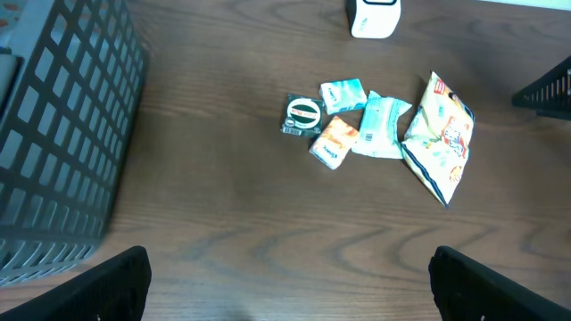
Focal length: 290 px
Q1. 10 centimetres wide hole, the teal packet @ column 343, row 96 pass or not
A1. Yes

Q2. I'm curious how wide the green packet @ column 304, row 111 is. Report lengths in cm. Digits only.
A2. 6

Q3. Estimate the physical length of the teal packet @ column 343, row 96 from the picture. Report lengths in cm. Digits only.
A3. 7

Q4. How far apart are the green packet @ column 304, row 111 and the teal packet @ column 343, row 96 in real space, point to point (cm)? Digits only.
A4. 7

